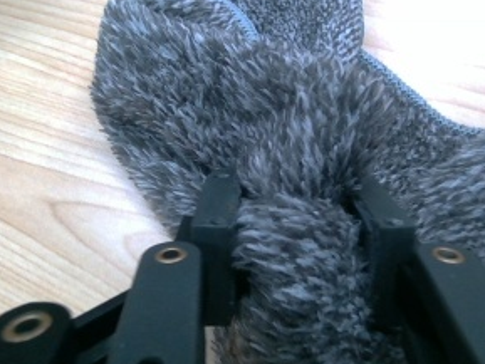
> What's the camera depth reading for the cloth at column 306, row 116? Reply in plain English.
From the lens, the cloth at column 306, row 116 is about 9.3 cm away.
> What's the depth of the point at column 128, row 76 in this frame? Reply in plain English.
In camera coordinates, the point at column 128, row 76 has a depth of 11.7 cm.
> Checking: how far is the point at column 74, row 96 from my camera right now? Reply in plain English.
The photo places the point at column 74, row 96 at a depth of 15.1 cm.
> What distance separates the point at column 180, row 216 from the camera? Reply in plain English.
The camera depth at the point at column 180, row 216 is 9.6 cm.
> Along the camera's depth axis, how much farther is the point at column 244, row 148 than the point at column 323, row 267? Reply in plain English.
Relative to the point at column 323, row 267, the point at column 244, row 148 is further back by 2.4 cm.
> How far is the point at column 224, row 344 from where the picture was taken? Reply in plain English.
In camera coordinates, the point at column 224, row 344 has a depth of 8.1 cm.
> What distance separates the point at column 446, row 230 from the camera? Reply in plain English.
Along the camera's viewing axis, the point at column 446, row 230 is 9.2 cm out.
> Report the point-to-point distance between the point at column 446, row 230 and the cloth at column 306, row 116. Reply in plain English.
The actual distance between the point at column 446, row 230 and the cloth at column 306, row 116 is close to 4.7 cm.
